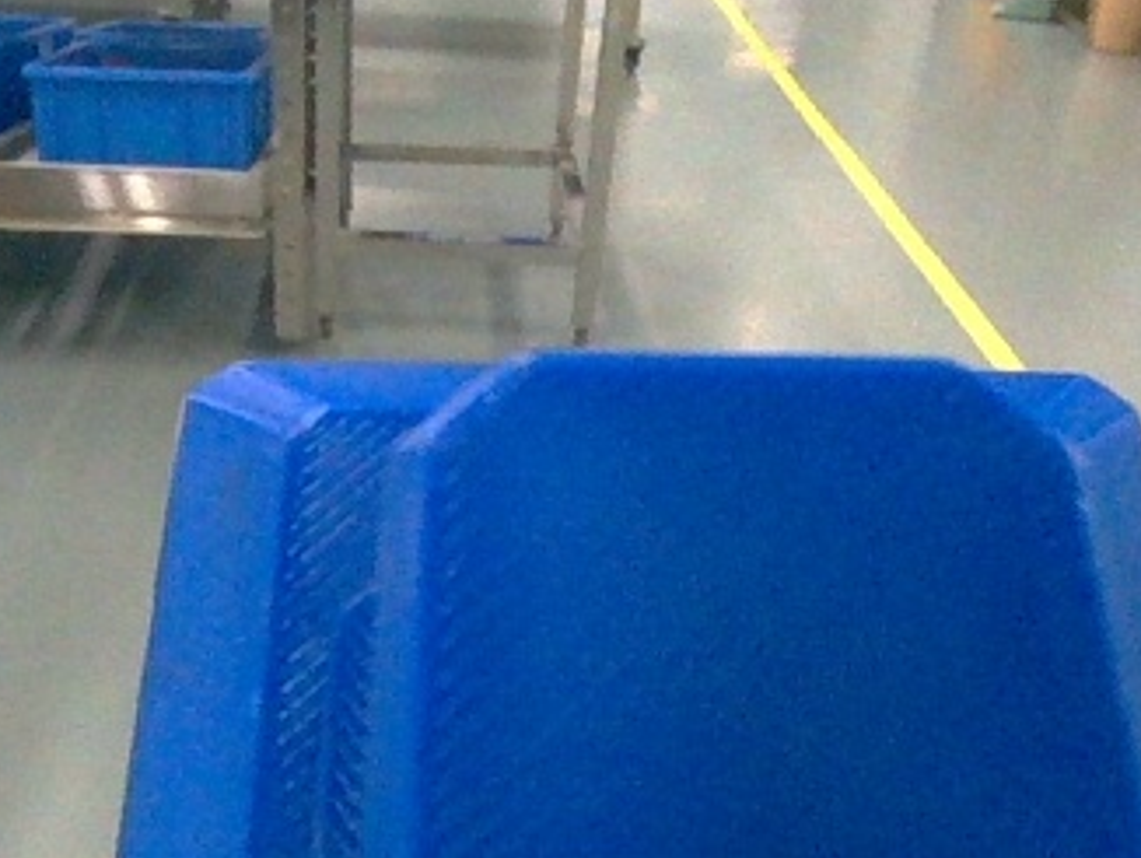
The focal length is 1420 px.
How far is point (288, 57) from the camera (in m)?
2.23
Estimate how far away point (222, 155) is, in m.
2.22
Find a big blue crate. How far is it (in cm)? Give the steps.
Pixel: (211, 117)
Edges: (33, 94), (271, 94)
Apparent span = 271 − 33 = 238 px
Real span ≈ 36.2 cm
Depth = focal length × real span / apparent span = 1420 × 36.2 / 238 = 216.0 cm
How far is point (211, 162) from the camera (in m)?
2.22
